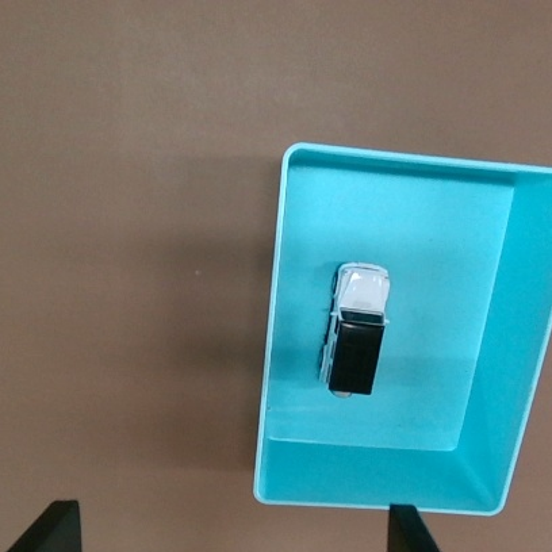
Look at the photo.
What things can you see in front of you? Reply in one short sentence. I can see a blue plastic bin with a white and black toy vehicle in it, on a brown surface, plus my two dark gripper fingers.
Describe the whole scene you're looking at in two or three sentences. I'm looking down at a plain brown surface with a light blue, rectangular bin on the right, partly cut off by the edge of the view. A small toy vehicle with a white front and a black back sits inside it. The tips of my dark gripper fingers show at the bottom, and a soft shadow falls to the left of the bin.
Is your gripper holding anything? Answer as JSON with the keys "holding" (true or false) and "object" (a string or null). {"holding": false, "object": null}
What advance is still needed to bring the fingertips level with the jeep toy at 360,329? Approximately 0.313 meters.
